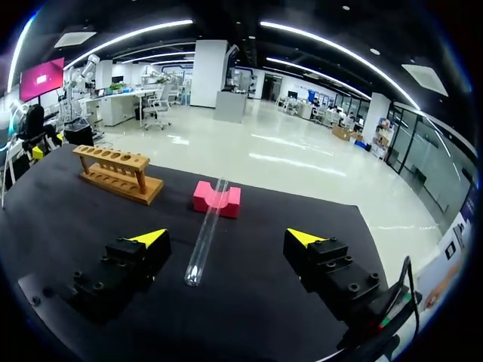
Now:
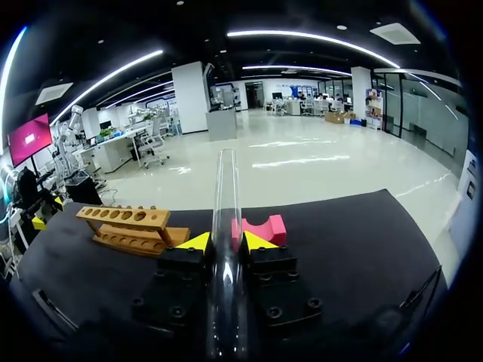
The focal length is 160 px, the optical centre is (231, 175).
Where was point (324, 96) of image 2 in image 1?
[338, 110]
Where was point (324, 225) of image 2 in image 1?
[283, 214]
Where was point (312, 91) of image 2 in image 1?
[328, 101]
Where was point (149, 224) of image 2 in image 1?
[130, 164]
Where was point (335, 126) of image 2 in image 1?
[339, 141]
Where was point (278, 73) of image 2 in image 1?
[300, 74]
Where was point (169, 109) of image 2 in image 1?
[183, 78]
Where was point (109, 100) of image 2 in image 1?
[126, 56]
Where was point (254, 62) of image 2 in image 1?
[280, 56]
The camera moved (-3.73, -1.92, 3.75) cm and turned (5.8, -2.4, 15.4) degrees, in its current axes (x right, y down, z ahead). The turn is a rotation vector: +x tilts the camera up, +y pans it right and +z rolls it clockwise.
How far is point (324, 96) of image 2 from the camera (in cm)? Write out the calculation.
Match in image 1: (338, 110)
Lens distortion: too large to triangulate
Depth by eye ≈ 509.8 cm
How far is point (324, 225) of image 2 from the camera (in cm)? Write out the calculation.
Match in image 1: (283, 214)
Lens distortion: too large to triangulate
Depth by eye ≈ 24.9 cm
